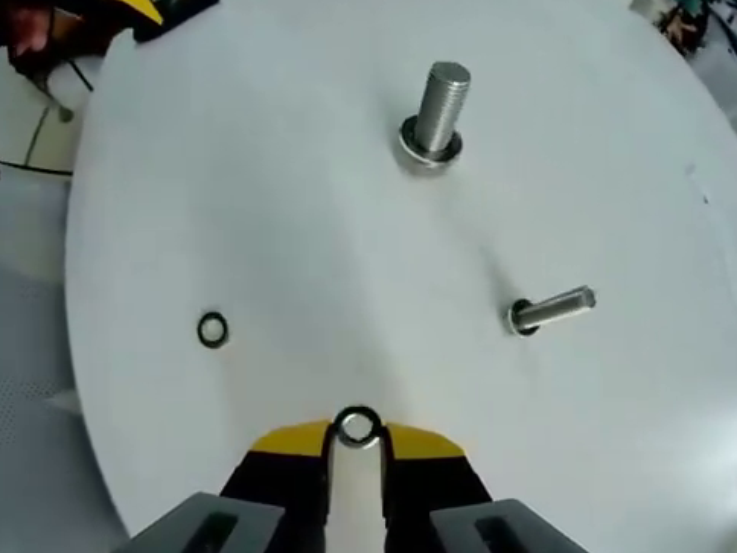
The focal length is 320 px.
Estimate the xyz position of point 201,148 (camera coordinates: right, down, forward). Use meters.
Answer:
(-0.105, -0.083, 0.175)

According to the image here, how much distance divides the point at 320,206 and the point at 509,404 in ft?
0.460

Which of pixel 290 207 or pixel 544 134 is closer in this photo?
pixel 290 207

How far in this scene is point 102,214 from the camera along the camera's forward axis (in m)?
0.161

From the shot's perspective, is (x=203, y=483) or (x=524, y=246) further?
(x=524, y=246)

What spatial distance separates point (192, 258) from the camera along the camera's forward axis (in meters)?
0.155

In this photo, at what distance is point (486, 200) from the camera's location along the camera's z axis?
171mm

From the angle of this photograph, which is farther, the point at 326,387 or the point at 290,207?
the point at 290,207

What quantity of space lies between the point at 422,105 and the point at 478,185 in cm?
6.0

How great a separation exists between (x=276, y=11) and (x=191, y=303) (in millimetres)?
283

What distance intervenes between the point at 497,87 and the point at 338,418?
0.241 meters

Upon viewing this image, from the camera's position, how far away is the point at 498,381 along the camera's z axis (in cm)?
14.5

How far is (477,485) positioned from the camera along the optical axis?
6.6 centimetres

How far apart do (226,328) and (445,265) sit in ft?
0.369

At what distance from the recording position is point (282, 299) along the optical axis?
0.497 feet

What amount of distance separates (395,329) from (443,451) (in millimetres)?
73

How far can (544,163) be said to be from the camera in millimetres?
182

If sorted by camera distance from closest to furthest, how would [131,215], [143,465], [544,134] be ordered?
[143,465] → [131,215] → [544,134]

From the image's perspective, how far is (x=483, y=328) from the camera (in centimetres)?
15.2

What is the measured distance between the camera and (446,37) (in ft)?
0.713

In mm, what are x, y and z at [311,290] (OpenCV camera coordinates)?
(-27, 7, 153)

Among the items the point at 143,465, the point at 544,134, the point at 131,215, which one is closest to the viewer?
the point at 143,465

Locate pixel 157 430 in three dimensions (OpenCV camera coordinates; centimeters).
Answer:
(-10.9, 8.1, 12.9)
